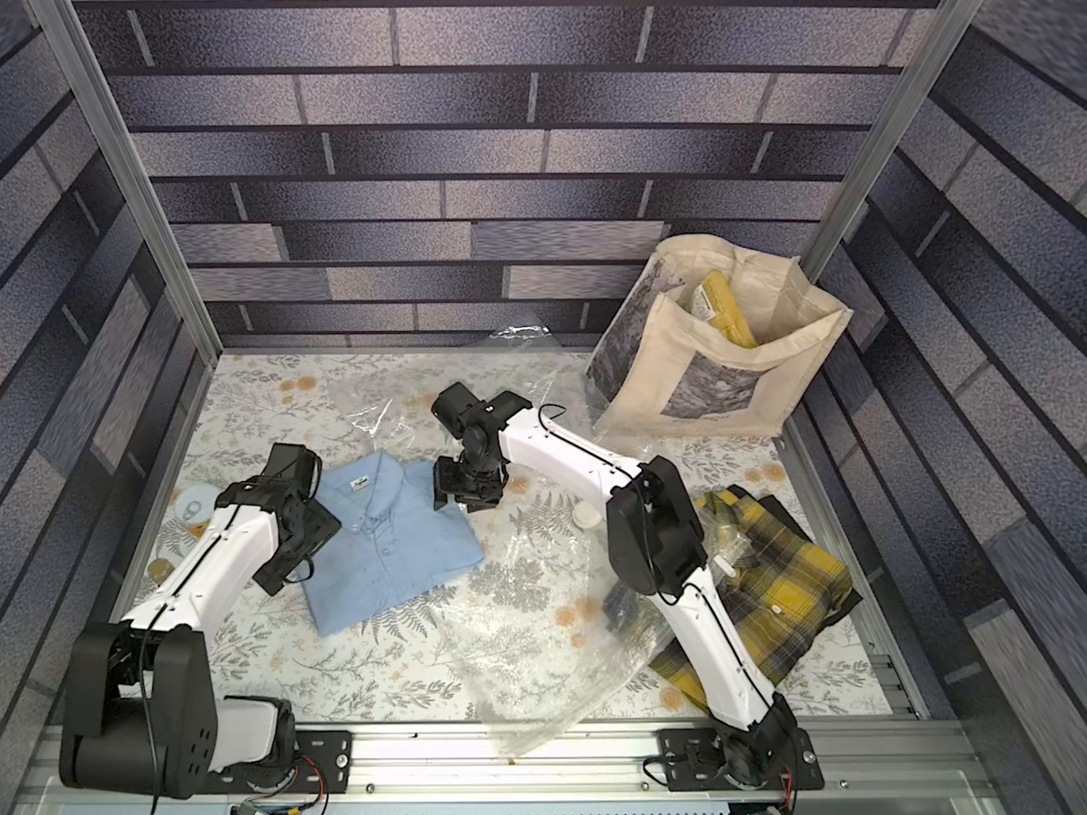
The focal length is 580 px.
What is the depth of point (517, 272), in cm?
112.9
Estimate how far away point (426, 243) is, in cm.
107.9
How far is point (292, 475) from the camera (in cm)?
70.6
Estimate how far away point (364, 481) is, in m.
0.994
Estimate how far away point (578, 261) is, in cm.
110.0
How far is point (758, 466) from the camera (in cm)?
105.4
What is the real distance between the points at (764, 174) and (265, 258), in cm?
89.6
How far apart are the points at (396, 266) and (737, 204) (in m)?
0.627
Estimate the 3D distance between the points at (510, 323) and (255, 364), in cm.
54.6
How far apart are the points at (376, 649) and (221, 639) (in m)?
0.233
